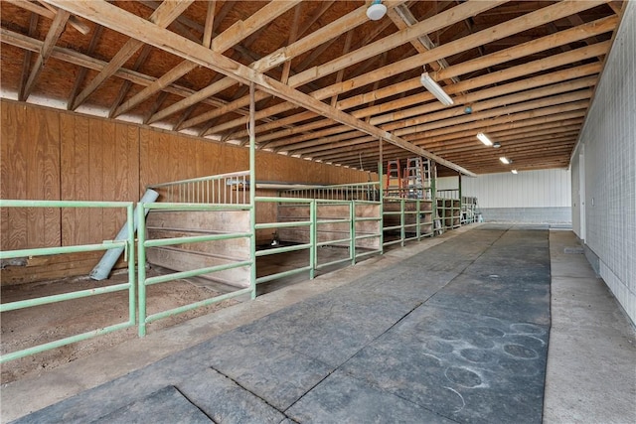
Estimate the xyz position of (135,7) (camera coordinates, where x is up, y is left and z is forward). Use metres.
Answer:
(2.28, 2.03, 3.11)

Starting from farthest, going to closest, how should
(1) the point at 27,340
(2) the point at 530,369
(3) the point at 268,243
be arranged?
(3) the point at 268,243
(1) the point at 27,340
(2) the point at 530,369

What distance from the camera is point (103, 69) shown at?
360 cm

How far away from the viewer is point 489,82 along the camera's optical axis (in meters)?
3.82

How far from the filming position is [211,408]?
1308 millimetres

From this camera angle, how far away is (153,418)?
4.08ft

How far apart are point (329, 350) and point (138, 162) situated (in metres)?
5.23

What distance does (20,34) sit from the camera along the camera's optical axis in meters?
3.11

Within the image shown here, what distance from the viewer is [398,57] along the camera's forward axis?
4.34 metres

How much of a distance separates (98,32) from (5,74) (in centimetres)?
178

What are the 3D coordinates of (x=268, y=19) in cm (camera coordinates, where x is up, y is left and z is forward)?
(166, 42, 242)

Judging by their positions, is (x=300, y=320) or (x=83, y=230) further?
(x=83, y=230)

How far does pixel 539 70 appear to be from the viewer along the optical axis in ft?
11.4

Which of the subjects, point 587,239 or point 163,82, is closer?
point 163,82

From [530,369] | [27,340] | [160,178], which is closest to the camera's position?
[530,369]

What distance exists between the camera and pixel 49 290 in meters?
3.87

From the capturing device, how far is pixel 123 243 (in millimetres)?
1974

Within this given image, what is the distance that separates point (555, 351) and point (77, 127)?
6598mm

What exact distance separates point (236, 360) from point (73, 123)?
5.12m

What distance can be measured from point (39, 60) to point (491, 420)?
539cm

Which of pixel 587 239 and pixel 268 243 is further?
pixel 268 243

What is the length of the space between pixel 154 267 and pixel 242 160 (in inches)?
129

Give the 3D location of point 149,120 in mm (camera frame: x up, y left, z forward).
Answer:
(1717, 3164, 5262)
